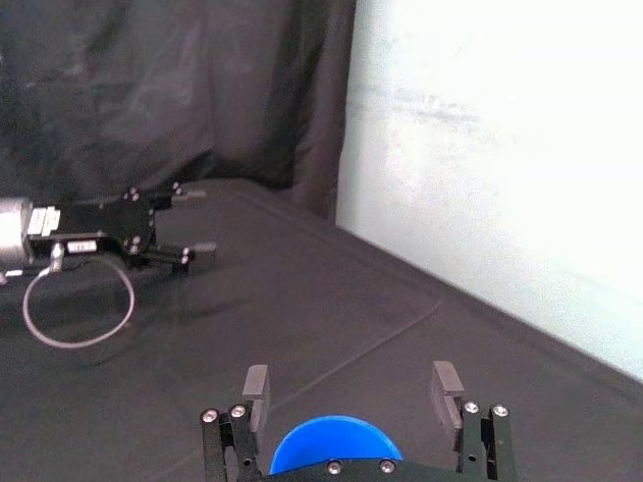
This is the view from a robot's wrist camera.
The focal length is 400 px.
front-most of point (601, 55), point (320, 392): point (320, 392)
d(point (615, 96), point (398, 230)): 486 mm
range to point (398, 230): 943 mm
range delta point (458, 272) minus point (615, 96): 285 mm
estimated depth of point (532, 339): 421 mm
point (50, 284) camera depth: 483 mm
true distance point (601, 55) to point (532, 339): 421 mm
